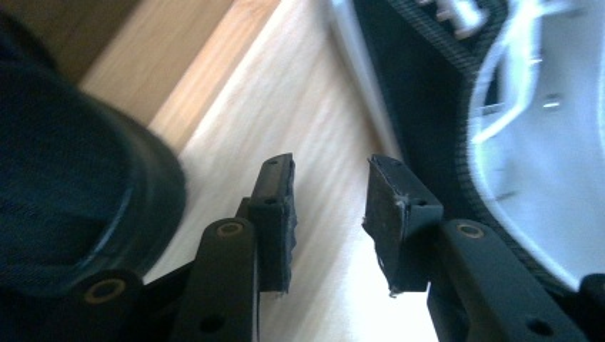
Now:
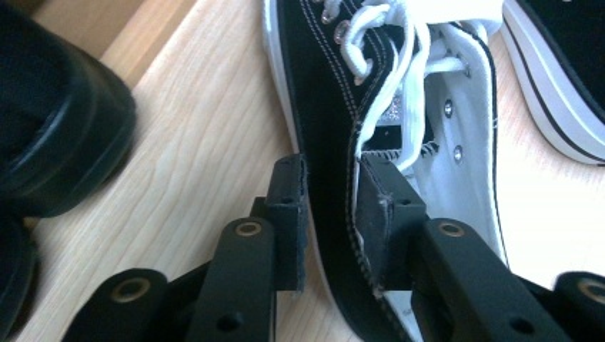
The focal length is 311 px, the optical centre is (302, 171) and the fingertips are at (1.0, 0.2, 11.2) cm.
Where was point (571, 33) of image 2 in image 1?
out of view
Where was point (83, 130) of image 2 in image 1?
[140, 222]
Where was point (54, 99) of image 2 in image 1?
[114, 197]
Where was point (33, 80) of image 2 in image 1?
[96, 185]
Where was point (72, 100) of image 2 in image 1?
[130, 195]
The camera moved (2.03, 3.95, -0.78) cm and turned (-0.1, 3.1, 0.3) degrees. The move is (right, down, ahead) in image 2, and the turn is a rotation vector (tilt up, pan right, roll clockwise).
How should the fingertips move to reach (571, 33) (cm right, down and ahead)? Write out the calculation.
In image 1: out of view, so can't triangulate
Depth ≈ 15.4 cm
Right of the camera = (x − centre x) × depth ÷ focal length = (571 − 302) × 15.4 ÷ 311 = 13.3 cm
Down from the camera = (y − centre y) × depth ÷ focal length = (33 − 171) × 15.4 ÷ 311 = -6.8 cm
From the fingertips = (right, down, depth) − fingertips = (13.3, -6.8, 15.4) − (1.0, 0.2, 11.2) = (12.3, -7.0, 4.2) cm
Would the fingertips close on that exact spot? no
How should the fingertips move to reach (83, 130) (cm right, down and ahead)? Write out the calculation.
In image 1: (140, 222)
Lens distortion: small
Corrected for the turn = (140, 222) rotated by (0.1, -3.1, -0.3) degrees = (118, 224)
Disparity in y = 224 − 130 = 94 px
Pixels from centre = 224 − 171 = 53 px
Depth = (focal length × move down − pixels from centre × move ahead) ÷ disparity = (311 × 3.95 − 53 × (-0.78)) ÷ 94 = (1228.45 − (-41.34)) ÷ 94 = 1269.79 ÷ 94 = 13.5 cm
Right of the camera = (x − centre x) × depth ÷ focal length = (83 − 302) × 13.5 ÷ 311 = -9.5 cm
Down from the camera = (y − centre y) × depth ÷ focal length = (130 − 171) × 13.5 ÷ 311 = -1.8 cm
From the fingertips = (right, down, depth) − fingertips = (-9.5, -1.8, 13.5) − (1.0, 0.2, 11.2) = (-10.5, -2.0, 2.3) cm
Would the fingertips close on that exact spot? no
